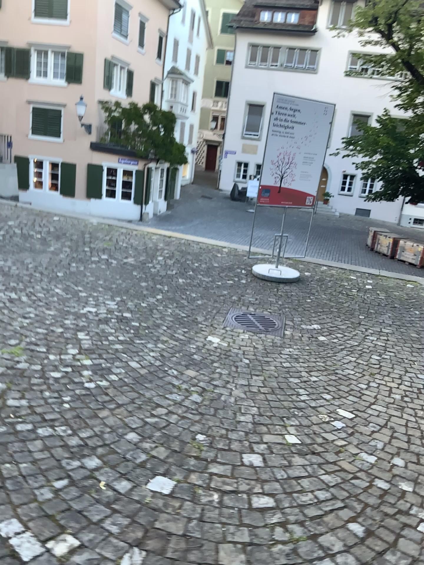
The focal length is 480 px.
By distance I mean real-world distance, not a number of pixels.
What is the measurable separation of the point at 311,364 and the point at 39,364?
196cm

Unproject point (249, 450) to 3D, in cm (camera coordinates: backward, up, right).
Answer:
(-232, -85, 19)

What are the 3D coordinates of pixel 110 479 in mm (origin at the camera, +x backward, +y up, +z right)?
(-1960, -836, -416)

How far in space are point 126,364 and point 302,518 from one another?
1.59 m

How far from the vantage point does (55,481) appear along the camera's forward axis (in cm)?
189

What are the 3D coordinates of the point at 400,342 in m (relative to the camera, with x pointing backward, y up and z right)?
(-4.35, -0.60, 1.72)

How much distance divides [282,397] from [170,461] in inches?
41.4

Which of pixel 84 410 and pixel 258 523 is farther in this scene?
pixel 84 410

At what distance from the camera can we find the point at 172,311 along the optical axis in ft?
14.6

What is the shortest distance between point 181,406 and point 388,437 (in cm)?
116

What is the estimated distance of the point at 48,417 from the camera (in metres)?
2.34

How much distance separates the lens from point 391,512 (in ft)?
6.54

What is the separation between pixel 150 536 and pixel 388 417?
1.74 metres

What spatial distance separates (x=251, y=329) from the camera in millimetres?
4289

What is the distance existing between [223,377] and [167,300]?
1725 millimetres

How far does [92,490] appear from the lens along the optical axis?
1874 mm

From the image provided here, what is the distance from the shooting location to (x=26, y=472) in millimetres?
1914

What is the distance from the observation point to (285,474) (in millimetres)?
2156

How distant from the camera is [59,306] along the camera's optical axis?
4078mm
